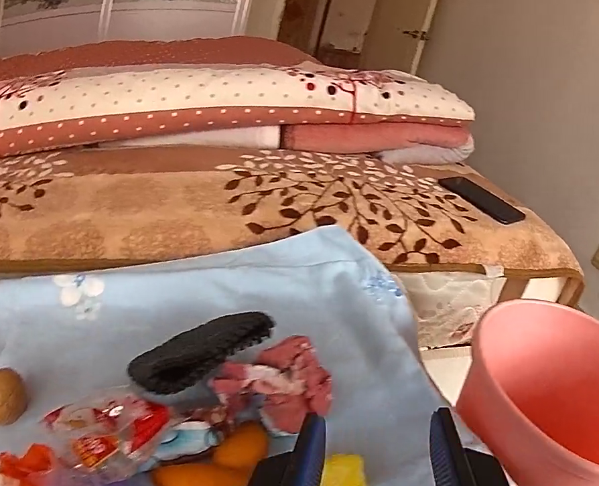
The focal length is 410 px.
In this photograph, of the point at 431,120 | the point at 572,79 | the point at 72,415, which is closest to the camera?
the point at 72,415

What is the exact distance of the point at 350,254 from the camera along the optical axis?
0.407m

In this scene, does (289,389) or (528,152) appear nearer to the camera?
(289,389)

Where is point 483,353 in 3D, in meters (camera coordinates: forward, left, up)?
(0.280, -0.138, -0.081)

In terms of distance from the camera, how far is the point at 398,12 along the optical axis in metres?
2.684

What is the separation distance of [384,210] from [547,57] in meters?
1.554

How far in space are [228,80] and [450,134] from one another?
1.379ft

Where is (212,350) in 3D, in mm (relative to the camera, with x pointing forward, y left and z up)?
(212, 48, -55)

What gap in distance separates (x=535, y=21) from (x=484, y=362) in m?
1.957

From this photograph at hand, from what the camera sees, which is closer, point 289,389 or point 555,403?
point 289,389

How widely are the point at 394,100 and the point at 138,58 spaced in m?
1.070

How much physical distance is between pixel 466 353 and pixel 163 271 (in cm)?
51.7

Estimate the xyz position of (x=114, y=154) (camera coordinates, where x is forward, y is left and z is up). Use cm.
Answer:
(60.6, 29.7, 15.0)

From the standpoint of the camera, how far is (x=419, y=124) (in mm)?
715

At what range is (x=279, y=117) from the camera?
2.151 feet

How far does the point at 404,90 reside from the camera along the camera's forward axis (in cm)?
68.0

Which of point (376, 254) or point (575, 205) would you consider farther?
point (575, 205)

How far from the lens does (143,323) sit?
317 mm

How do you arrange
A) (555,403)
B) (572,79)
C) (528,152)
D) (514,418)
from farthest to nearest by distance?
(528,152), (572,79), (555,403), (514,418)

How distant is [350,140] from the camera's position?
0.711 m

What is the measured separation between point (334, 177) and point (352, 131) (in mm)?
149

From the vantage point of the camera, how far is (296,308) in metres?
0.364

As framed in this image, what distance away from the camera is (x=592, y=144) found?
4.138 ft
